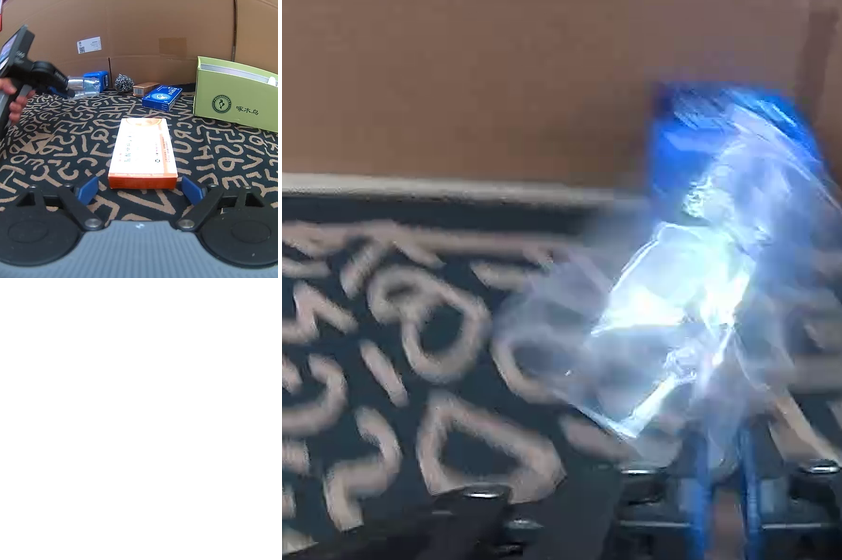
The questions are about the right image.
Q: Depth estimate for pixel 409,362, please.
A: The estimated depth of pixel 409,362 from the camera is 21.2 cm.
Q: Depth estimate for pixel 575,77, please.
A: The estimated depth of pixel 575,77 from the camera is 25.7 cm.
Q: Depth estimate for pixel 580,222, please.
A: The estimated depth of pixel 580,222 from the camera is 26.9 cm.
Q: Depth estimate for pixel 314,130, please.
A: The estimated depth of pixel 314,130 from the camera is 28.3 cm.
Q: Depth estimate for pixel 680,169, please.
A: The estimated depth of pixel 680,169 from the camera is 21.3 cm.
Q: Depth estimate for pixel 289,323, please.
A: The estimated depth of pixel 289,323 from the camera is 22.4 cm.
